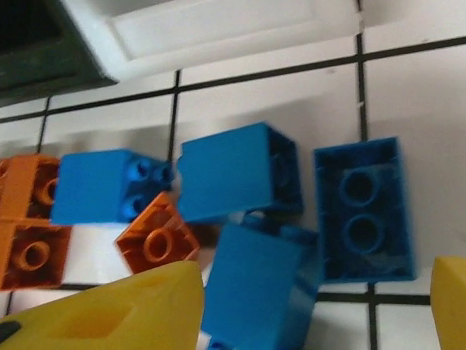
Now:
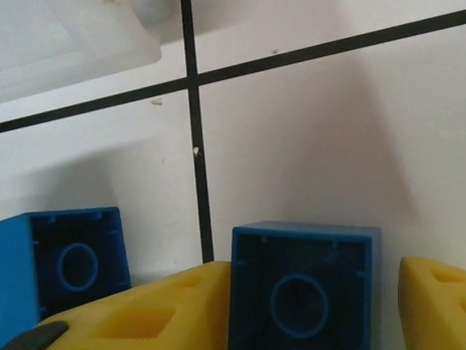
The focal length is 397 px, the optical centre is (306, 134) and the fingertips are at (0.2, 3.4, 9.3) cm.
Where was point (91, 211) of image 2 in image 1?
[287, 137]
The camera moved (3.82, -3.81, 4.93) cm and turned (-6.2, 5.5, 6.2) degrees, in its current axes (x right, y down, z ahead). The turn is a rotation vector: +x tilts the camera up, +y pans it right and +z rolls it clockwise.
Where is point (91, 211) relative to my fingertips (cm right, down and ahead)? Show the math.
Same point in image 1: (287, 137)
Lens distortion: small
Without the rotation = (287, 137) rotated by (6.2, -5.5, -6.2) degrees = (246, 98)
Shift in x = 246 - 91 = 155 px
Pixels from centre = 246 - 306 = -60 px
Depth = (focal length × move right - pixels from centre × move ahead) / shift = (397 × 3.82 - (-60) × 4.93) / 155 = (1516.54 - (-295.8)) / 155 = 1812.34 / 155 = 11.7 cm
Right of the camera = (x - centre x) × depth / focal length = (91 - 306) × 11.7 / 397 = -6.3 cm
Down from the camera = (y - centre y) × depth / focal length = (211 - 134) × 11.7 / 397 = 2.3 cm
From the fingertips = (right, down, depth) - fingertips = (-6.3, 2.3, 11.7) - (0.2, 3.4, 9.3) = (-6.5, -1.1, 2.4) cm
Is that point where the fingertips would close? no
